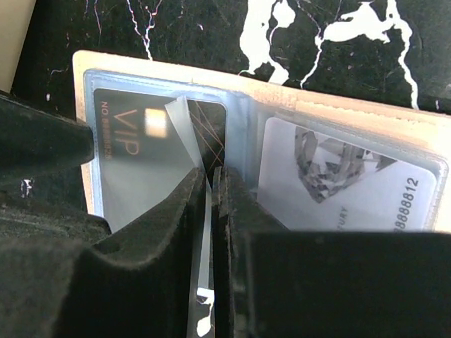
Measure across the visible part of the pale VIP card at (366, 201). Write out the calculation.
Physical size ≈ 5.4 cm
Opposite edges: (261, 165), (425, 221)
Size in pixels = √((425 − 261)² + (221 − 165)²) = 173 px
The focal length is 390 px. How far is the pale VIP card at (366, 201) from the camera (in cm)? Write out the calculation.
Distance = focal length × physical size / size in pixels = 390 × 5.4 / 173 = 12.2 cm
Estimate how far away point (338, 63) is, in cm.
12.3
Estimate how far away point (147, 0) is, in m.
0.146
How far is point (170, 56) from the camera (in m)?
0.149
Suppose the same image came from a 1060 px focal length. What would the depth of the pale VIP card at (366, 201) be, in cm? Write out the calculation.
Distance = focal length × physical size / size in pixels = 1060 × 5.4 / 173 = 33.1 cm
